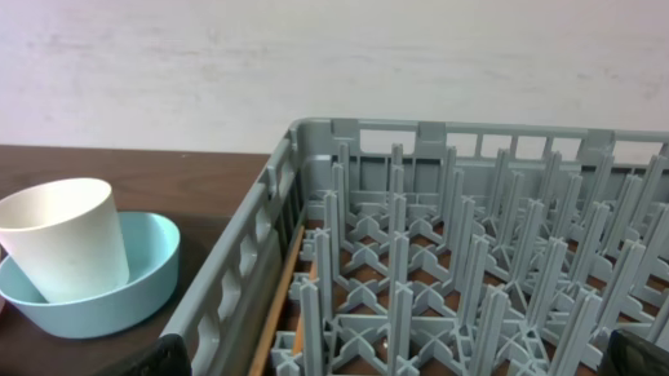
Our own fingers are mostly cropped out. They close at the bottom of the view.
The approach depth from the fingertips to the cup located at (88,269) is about 180 mm.
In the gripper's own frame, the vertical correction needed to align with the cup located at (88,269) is 86 mm down.
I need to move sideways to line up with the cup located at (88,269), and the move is 215 mm to the left.
